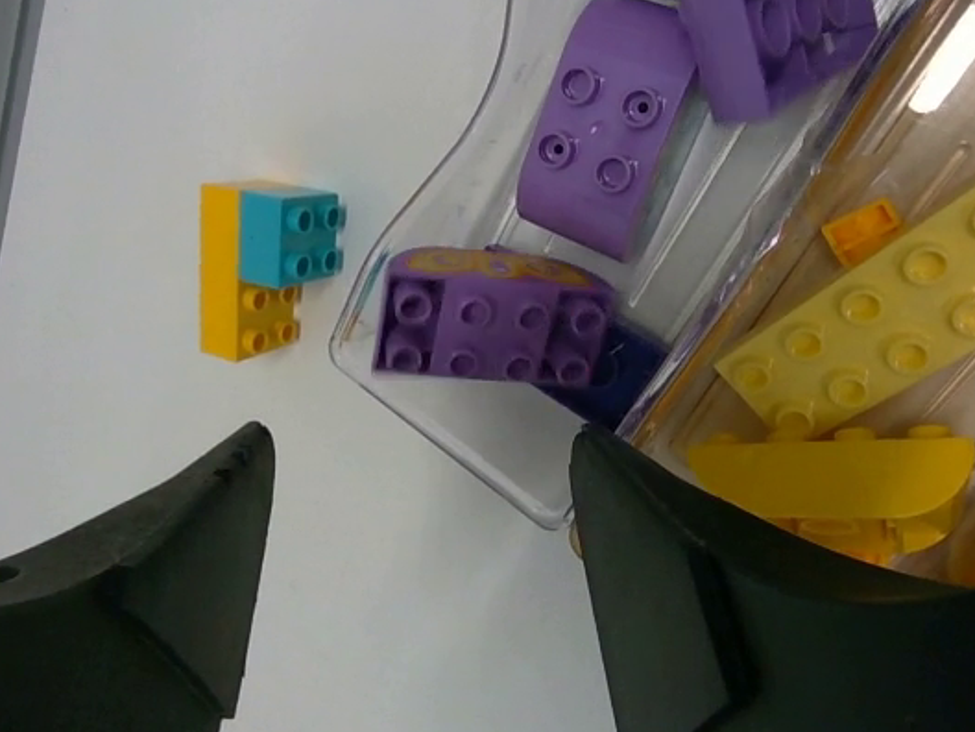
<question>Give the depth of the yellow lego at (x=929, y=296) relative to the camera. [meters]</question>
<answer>0.164 m</answer>
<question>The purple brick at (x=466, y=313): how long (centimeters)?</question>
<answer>5.8 cm</answer>
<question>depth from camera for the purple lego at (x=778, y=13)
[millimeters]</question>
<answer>149 mm</answer>
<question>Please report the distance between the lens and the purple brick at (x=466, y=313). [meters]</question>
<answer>0.186 m</answer>
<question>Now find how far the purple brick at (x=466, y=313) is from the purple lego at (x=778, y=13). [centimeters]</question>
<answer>9.5 cm</answer>
